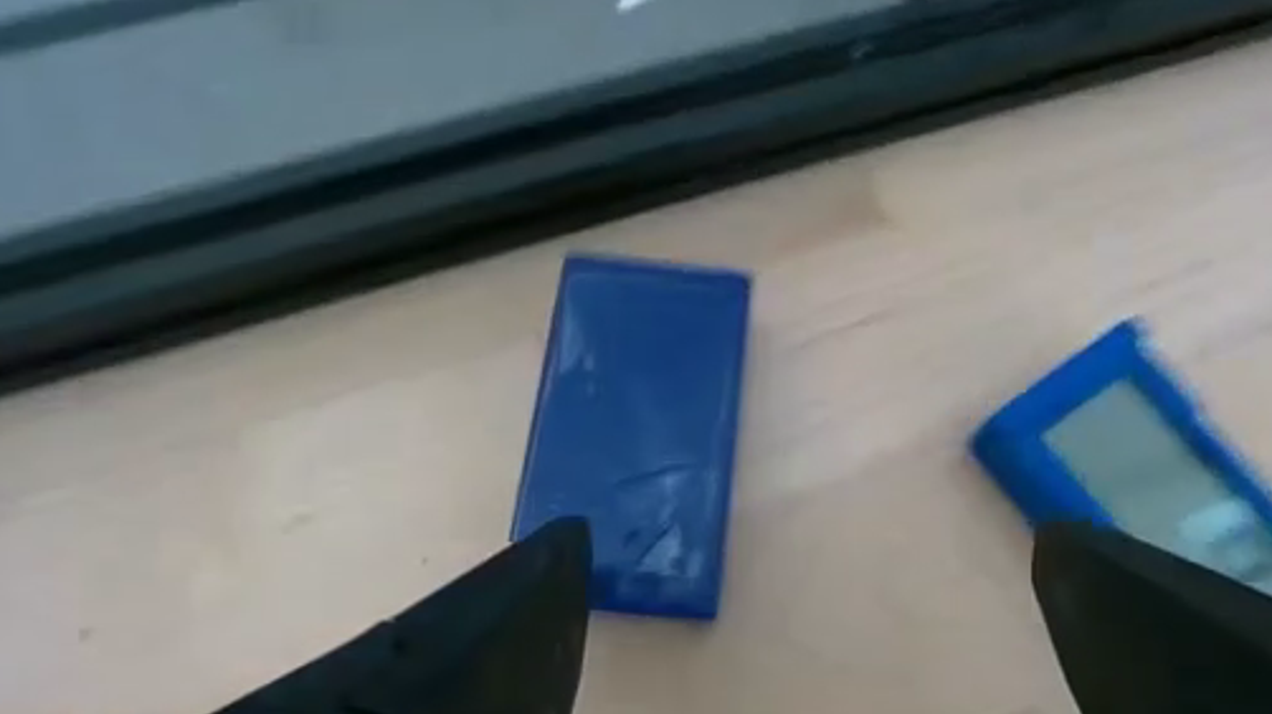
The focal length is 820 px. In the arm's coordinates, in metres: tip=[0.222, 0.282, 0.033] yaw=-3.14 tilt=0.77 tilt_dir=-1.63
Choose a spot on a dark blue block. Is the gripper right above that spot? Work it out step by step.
Dark blue block: at (639, 429)
Going straight down, the gripper lands at: (774, 600)
Gap right in the image ≈ -0.026 m
Gap up in the image ≈ 0.027 m
Image right, in the arm's axes = (cos(yaw), sin(yaw)) = (cos(-3.14), sin(-3.14)) = (-1.000, -0.002)
Image up, in the arm's axes = (-sin(yaw), cos(yaw)) = (0.002, -1.000)
Move = gap right × image right + gap up × image up = -0.026 × (-1.000, -0.002) + 0.027 × (0.002, -1.000) = (0.026, -0.027) m
New position = tip + move = (0.222, 0.282) + (0.026, -0.027) = (0.248, 0.255) m
Distance to move = √(0.026² + (-0.027)²) = 0.037 m
Lined up (within 0.02 m)? 0.037 ≥ 0.02, so no
